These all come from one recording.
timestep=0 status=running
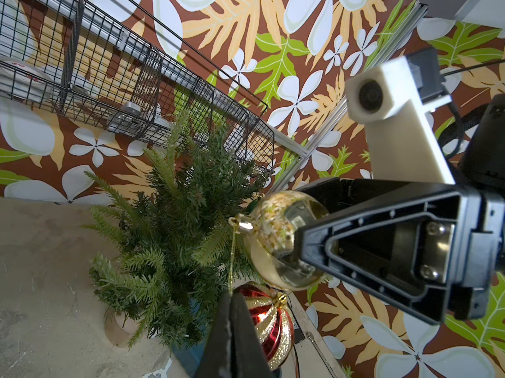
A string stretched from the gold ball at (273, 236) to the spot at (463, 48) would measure 91 cm.
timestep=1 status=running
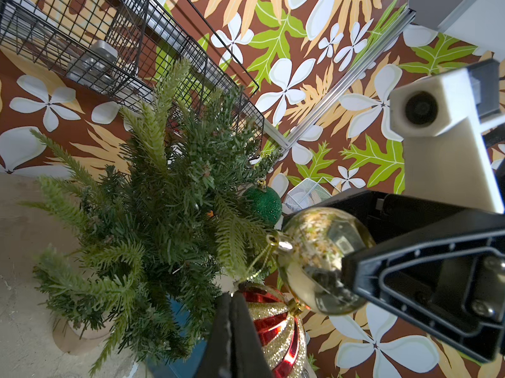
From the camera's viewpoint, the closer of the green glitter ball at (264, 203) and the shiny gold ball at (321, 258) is the shiny gold ball.
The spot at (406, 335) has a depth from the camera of 65 cm.
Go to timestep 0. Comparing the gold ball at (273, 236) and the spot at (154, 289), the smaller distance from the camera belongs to the gold ball at (273, 236).
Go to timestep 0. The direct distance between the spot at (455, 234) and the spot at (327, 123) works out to 84 cm.
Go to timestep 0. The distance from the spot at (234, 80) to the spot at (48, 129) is 40 cm.
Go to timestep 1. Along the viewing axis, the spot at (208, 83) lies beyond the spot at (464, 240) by 37 cm.
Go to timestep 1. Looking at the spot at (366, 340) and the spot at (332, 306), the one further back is the spot at (366, 340).
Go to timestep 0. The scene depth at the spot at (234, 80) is 49 cm.
